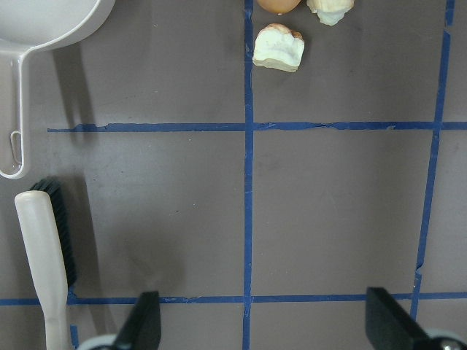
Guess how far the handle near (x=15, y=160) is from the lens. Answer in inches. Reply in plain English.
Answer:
Roughly 13.6 in from the viewpoint.
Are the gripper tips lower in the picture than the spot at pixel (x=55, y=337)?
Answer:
No.
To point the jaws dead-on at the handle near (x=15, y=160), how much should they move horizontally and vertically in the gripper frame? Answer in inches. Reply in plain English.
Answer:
About 9.3 in left and 2.0 in up.
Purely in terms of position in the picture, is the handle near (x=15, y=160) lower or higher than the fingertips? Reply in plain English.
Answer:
In the picture, the handle near (x=15, y=160) appears higher than the fingertips.
